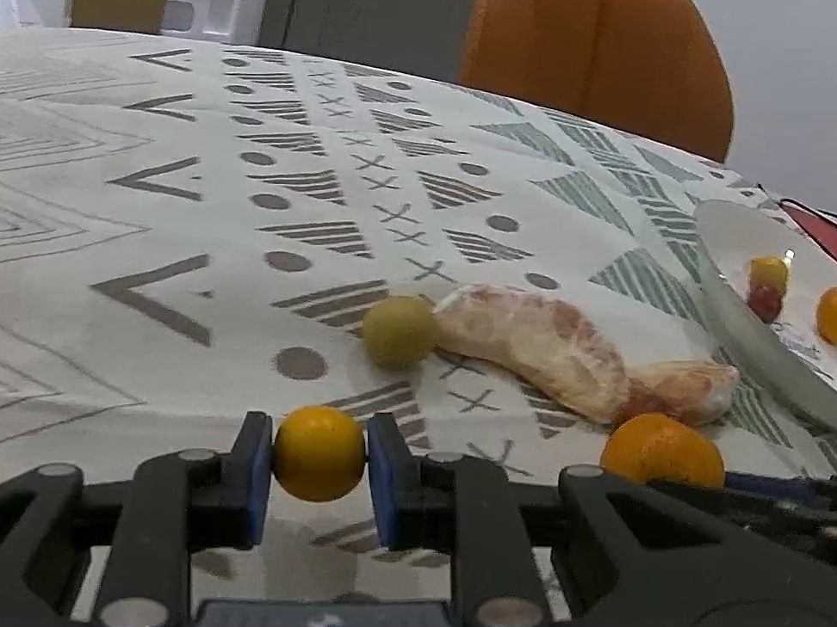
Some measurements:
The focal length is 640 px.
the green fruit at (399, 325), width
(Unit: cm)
2.7 cm
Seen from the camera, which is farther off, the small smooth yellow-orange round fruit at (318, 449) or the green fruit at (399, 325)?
The green fruit
